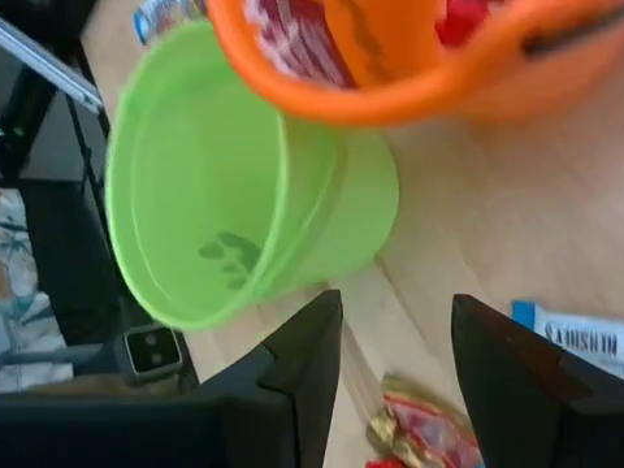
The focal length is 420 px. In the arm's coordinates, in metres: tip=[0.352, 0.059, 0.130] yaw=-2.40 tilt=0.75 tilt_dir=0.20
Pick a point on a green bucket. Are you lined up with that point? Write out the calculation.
Green bucket: pixel (252, 193)
Where the gripper would land if it went straight down: (545, 275)
Error right in the image ≈ -0.192 m
Error up in the image ≈ 0.051 m
Image right, in the arm's axes = (cos(yaw), sin(yaw)) = (cos(-2.40), sin(-2.40)) = (-0.737, -0.675)
Image up, in the arm's axes = (-sin(yaw), cos(yaw)) = (0.675, -0.737)
Move = error right × image right + error up × image up = -0.192 × (-0.737, -0.675) + 0.051 × (0.675, -0.737) = (0.176, 0.092) m
New position = tip + move = (0.352, 0.059) + (0.176, 0.092) = (0.528, 0.151) m
Distance to move = √(0.176² + 0.092²) = 0.199 m
Lined up (within 0.02 m)? 0.199 ≥ 0.02, so no
